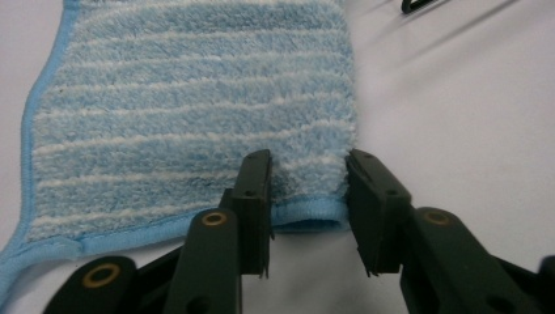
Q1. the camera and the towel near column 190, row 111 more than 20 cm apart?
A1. nope

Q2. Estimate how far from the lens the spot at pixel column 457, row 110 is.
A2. 12.8 cm

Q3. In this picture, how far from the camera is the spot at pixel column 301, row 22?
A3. 11.9 cm

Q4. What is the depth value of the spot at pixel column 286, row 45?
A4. 11.4 cm

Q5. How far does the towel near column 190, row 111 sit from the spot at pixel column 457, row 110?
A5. 11.6 cm

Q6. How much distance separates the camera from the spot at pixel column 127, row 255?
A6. 9.9 cm

